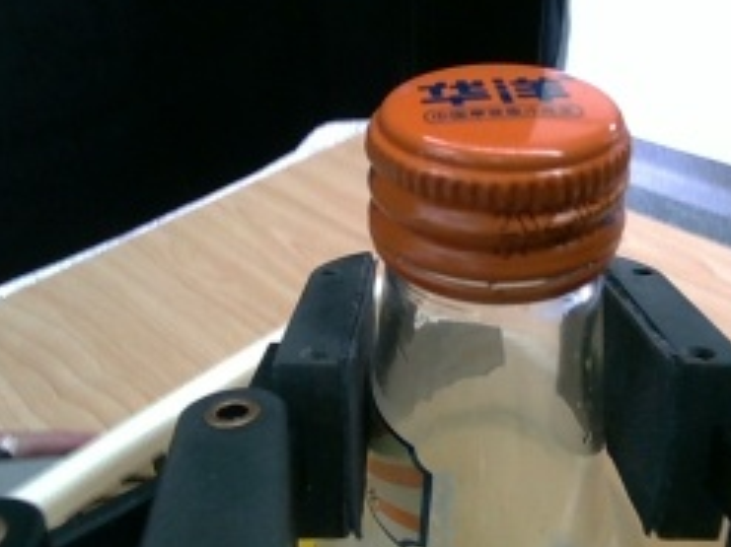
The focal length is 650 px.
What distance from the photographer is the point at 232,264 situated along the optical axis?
48.4cm

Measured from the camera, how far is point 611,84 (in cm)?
177.9

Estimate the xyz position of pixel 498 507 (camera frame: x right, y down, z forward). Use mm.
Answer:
(17, 30, 81)

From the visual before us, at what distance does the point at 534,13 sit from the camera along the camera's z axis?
4.343ft

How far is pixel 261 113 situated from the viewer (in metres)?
1.464

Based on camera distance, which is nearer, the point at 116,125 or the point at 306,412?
the point at 306,412

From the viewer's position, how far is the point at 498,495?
80mm

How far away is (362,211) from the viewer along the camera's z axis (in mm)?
532

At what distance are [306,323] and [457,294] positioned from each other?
2.0 cm

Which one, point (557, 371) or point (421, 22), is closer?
point (557, 371)

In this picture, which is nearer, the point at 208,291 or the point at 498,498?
the point at 498,498

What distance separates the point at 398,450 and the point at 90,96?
1.287m

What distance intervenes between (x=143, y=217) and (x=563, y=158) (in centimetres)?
141.4

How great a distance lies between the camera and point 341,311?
3.37 inches

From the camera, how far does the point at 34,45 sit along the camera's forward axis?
1.128 meters

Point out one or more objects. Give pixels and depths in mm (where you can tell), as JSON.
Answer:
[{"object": "orange cap", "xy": [498, 181], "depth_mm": 68}, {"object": "glass bottle", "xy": [495, 492]}]

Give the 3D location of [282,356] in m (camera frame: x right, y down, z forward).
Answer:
(-0.009, 0.010, 0.076)

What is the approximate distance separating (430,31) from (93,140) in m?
0.785
